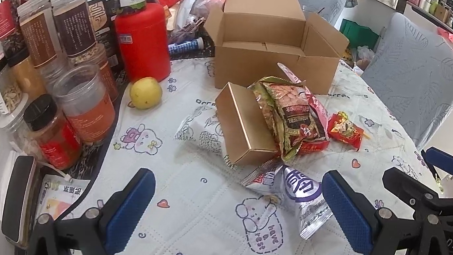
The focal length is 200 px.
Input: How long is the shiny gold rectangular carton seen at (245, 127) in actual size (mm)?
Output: 110 millimeters or so.
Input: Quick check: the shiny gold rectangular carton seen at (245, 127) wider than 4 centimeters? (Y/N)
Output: Y
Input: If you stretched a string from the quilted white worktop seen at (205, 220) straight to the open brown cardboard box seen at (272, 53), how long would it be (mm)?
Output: It comes to 266 millimeters.
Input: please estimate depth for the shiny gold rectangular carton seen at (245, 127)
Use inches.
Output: About 8.7 inches from the camera.
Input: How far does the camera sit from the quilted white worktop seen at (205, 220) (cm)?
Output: 20.3 centimeters, roughly.
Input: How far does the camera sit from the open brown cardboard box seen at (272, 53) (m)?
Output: I'd say 0.320 meters.
